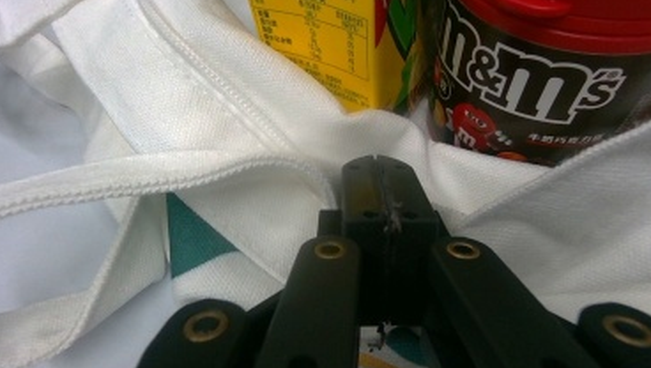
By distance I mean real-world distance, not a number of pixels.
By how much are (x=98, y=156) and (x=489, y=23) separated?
134 millimetres

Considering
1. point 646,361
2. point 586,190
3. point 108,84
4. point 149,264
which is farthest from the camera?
point 149,264

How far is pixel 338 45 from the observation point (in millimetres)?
104

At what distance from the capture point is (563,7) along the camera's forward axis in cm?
7.5

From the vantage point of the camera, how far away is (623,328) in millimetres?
55

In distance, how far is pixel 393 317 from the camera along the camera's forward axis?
0.255 feet

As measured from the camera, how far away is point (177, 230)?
3.87 inches

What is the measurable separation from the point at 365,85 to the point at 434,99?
33 millimetres

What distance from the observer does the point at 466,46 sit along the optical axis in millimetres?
100

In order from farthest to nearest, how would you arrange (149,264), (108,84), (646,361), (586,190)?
1. (149,264)
2. (108,84)
3. (586,190)
4. (646,361)

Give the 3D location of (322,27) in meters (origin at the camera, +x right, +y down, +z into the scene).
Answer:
(-0.001, -0.042, 0.102)

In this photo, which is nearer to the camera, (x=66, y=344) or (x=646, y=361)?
(x=646, y=361)

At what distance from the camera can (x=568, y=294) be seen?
8.9 cm

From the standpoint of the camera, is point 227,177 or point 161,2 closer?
point 227,177

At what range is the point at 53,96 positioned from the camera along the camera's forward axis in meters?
0.17

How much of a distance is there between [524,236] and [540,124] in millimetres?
32

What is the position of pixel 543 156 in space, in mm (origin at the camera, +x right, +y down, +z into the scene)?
(62, -8, 107)

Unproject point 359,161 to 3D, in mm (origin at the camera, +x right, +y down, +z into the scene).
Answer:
(8, -5, 91)

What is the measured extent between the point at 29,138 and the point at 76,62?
0.289 feet

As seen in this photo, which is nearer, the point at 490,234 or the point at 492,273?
the point at 492,273

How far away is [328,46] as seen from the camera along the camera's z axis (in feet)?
0.35

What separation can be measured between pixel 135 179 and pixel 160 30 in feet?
0.18

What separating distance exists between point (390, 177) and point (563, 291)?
5.0cm
